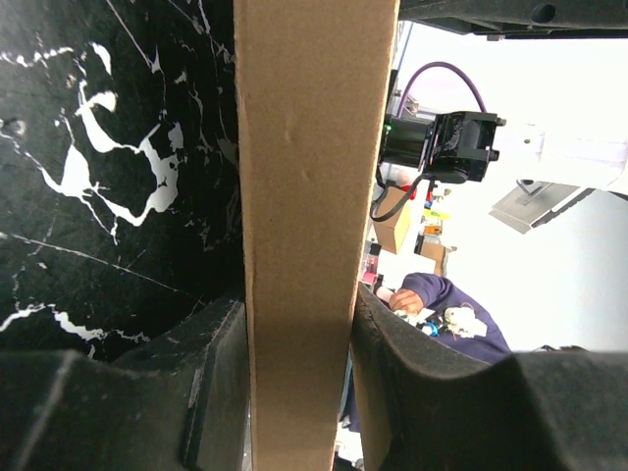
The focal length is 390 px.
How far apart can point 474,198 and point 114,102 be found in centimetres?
311.1

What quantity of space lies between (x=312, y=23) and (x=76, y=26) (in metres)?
0.04

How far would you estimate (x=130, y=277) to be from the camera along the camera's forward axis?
0.10m

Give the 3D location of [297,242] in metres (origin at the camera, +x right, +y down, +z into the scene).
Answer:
(-0.002, 0.001, 0.095)

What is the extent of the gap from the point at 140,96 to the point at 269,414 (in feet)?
0.35

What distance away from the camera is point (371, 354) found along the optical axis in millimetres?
87

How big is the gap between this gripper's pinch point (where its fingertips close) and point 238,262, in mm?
35

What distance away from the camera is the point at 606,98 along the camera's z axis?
183.8 cm

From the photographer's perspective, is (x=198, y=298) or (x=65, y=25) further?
(x=198, y=298)

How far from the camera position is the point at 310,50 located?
0.239 feet

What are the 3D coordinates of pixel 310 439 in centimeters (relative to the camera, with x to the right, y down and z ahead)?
(0.1, 7.4, 14.1)

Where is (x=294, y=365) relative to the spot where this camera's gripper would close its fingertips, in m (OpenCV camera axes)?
(-0.002, 0.021, -0.030)

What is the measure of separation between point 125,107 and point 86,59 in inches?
0.52

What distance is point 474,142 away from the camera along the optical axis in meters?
0.47

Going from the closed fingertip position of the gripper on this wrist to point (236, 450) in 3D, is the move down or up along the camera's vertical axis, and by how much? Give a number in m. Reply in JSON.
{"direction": "down", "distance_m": 0.037}

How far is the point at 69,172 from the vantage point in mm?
75

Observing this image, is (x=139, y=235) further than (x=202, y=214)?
No

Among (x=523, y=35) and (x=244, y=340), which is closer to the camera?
(x=244, y=340)

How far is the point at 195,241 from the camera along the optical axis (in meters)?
0.13

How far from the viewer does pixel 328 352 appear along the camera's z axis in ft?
0.38

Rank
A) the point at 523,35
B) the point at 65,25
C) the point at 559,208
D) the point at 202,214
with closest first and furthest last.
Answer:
the point at 65,25
the point at 202,214
the point at 523,35
the point at 559,208

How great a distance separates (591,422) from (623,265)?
365.6 centimetres

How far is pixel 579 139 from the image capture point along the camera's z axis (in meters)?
0.44

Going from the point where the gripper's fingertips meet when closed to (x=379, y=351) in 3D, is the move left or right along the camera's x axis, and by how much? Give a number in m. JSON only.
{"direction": "right", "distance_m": 0.017}

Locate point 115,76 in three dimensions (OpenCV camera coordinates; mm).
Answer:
(-40, -34, 80)

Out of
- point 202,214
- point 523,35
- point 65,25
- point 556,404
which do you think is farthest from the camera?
point 523,35

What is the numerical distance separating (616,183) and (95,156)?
529mm
